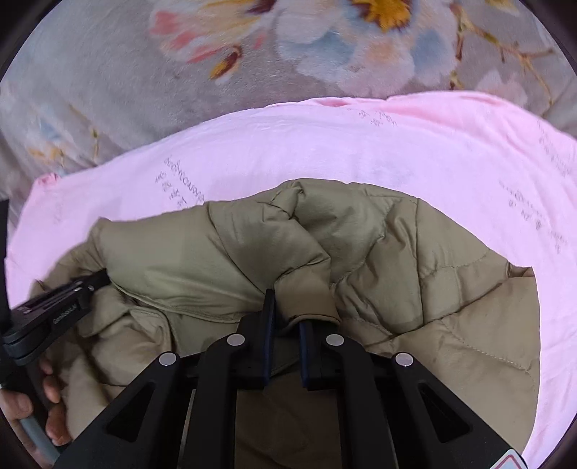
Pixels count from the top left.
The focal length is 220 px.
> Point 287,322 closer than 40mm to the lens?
no
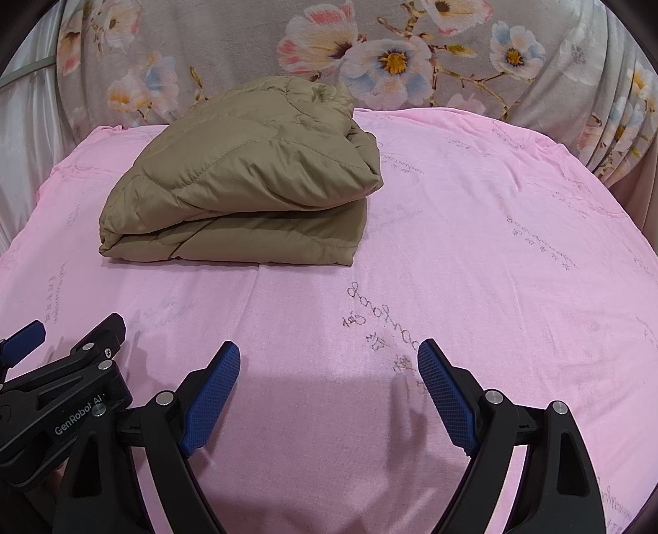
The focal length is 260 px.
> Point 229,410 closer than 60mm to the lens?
no
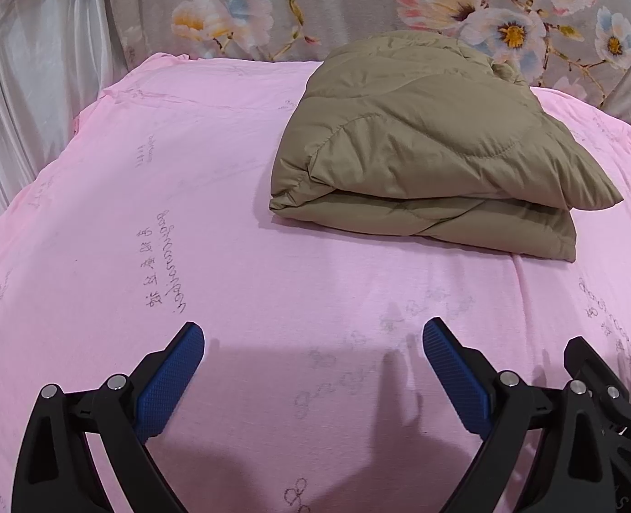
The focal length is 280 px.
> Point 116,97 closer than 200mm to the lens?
no
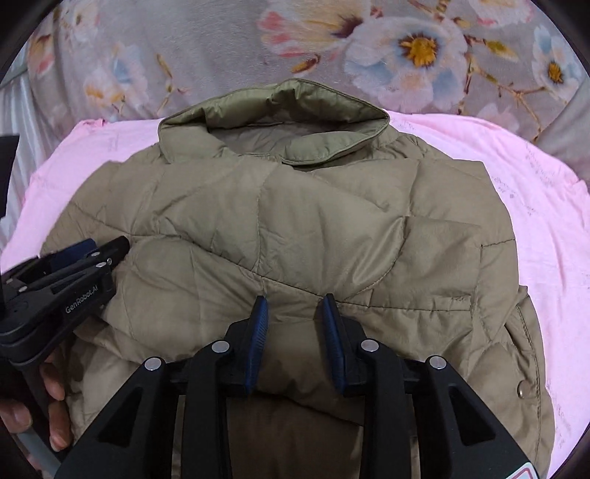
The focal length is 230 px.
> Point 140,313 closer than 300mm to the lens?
yes
